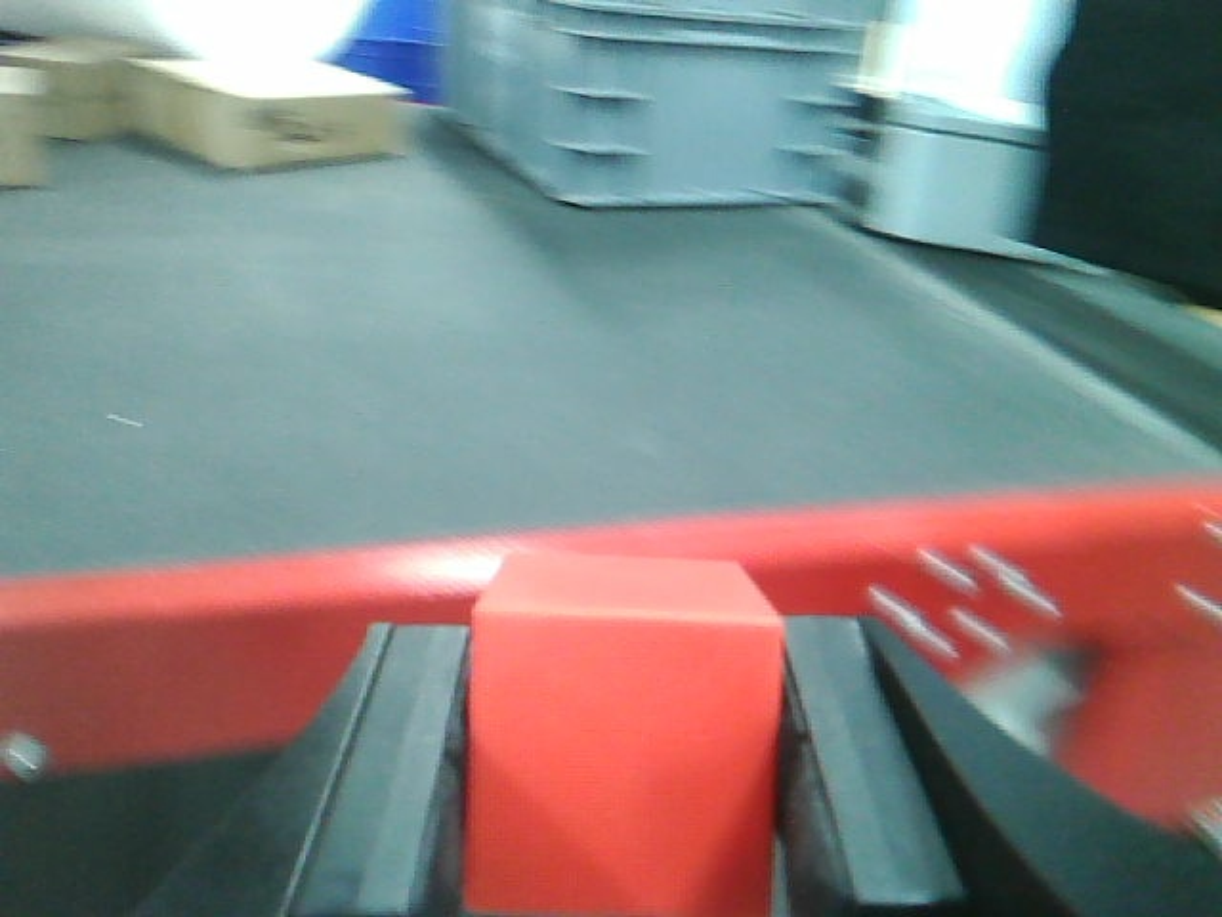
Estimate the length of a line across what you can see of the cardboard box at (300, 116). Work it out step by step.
Actual size ≈ 32.5 cm
Endpoints: (133, 113), (400, 118)
Apparent size = √((400 − 133)² + (118 − 113)²) = 267 px
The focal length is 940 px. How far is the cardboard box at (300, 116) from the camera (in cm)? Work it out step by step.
Distance from the camera = focal length × actual size ÷ apparent size = 940 × 32.5 ÷ 267 = 114.4 cm
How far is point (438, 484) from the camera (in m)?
0.595
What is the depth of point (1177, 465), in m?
0.735
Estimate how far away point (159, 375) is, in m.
0.675
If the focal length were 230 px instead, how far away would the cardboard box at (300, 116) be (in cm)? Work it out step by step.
Distance from the camera = focal length × actual size ÷ apparent size = 230 × 32.5 ÷ 267 = 28.0 cm
